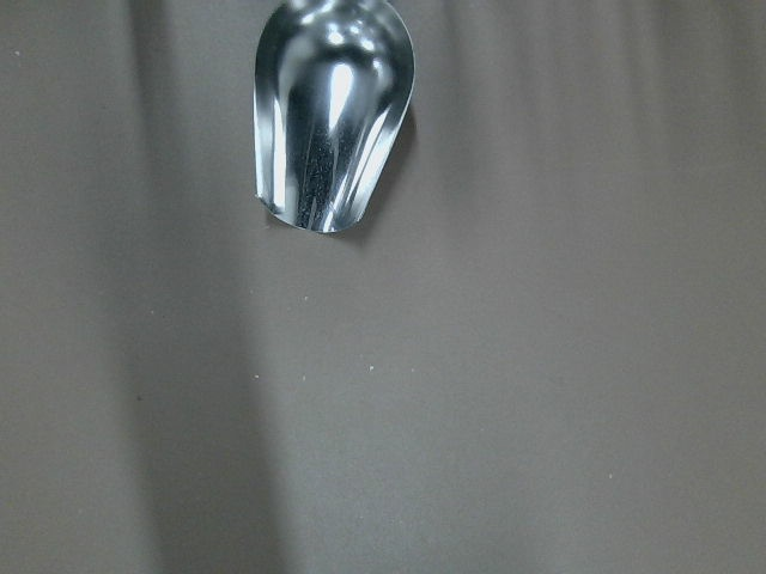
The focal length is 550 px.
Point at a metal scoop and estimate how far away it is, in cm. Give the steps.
Position in the image: (333, 59)
Opposite edges: (254, 116), (403, 116)
Size in pixels = 403 - 254 = 149 px
Actual size ~ 9.1 cm
Distance = focal length * actual size / size in pixels = 550 * 9.1 / 149 = 33.6 cm
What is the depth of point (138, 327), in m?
0.366
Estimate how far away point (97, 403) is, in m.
0.367
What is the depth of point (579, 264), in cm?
37.8
